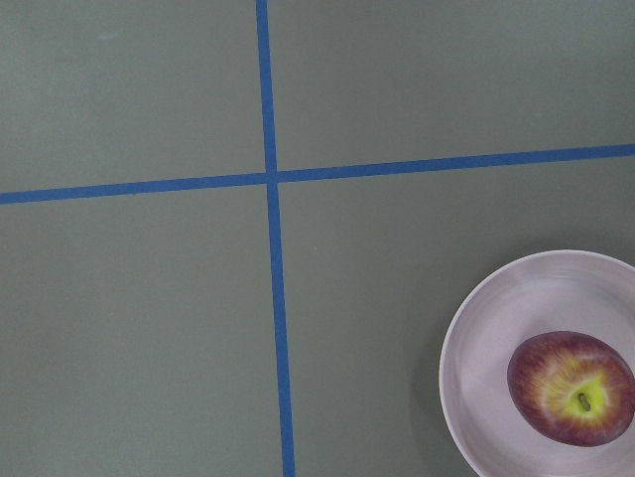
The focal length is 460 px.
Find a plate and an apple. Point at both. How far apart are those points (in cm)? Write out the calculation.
Plate: pixel (573, 290), depth ≈ 37.3 cm
Apple: pixel (571, 385), depth ≈ 30.6 cm
Gap across the image ≈ 6.8 cm
Depth gap = 37.3 - 30.6 = 6.7 cm
Distance = √(gap across the image² + depth gap²) = √(6.8² + 6.7²) = 9.5 cm
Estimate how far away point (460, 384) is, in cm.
37.3
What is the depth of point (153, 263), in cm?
40.3
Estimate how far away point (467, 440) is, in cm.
35.9
